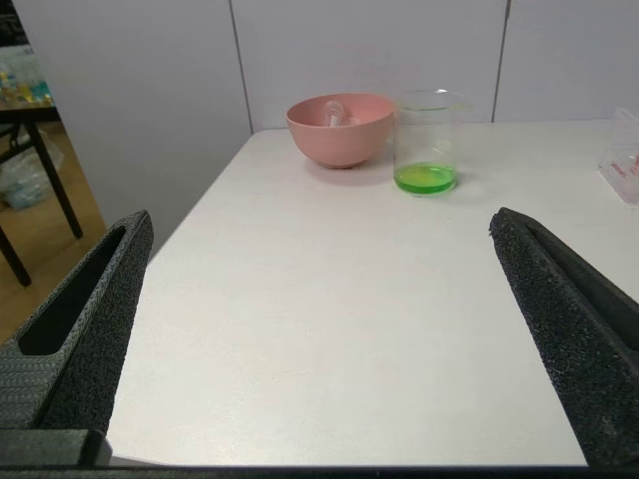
What's the z-distance of point [484, 35] from the camera in cm?
62.4cm
quick check: point [191, 48] or point [609, 235] closer to cam?
point [609, 235]
Tell me the distance from the viewpoint to point [71, 223]. Report lengths in cm.
195.1cm
Camera-wise, point [487, 277] or point [180, 389], which is closer?
point [180, 389]
How far does point [506, 322] lie from the point of view of this shot in cm?
34.3cm
